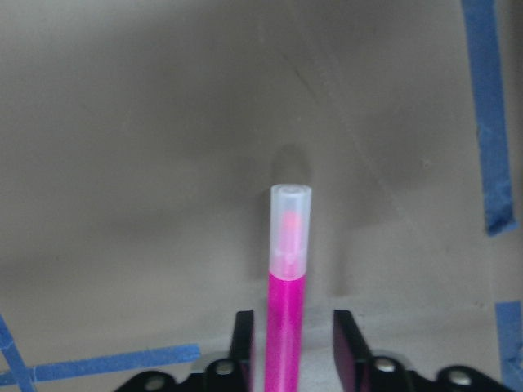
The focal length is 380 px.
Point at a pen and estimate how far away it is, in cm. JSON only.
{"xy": [288, 287], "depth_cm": 15.7}
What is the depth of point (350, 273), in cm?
16.3
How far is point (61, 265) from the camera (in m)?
0.178
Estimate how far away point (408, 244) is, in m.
0.156
